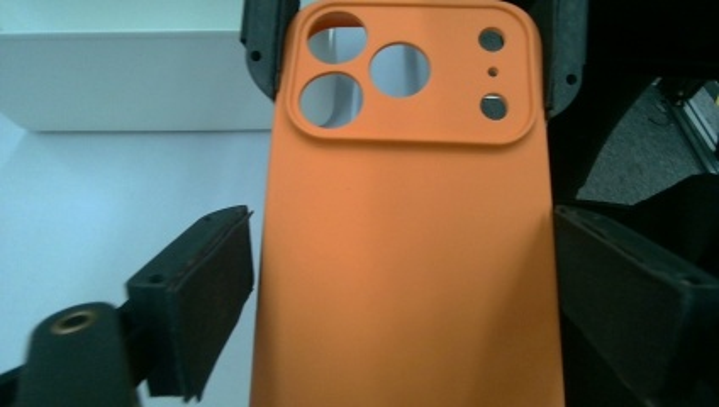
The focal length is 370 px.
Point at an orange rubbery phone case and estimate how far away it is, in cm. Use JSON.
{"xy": [407, 309], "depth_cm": 9.6}
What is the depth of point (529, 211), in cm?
9.8
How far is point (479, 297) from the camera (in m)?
0.10
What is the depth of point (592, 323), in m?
0.07
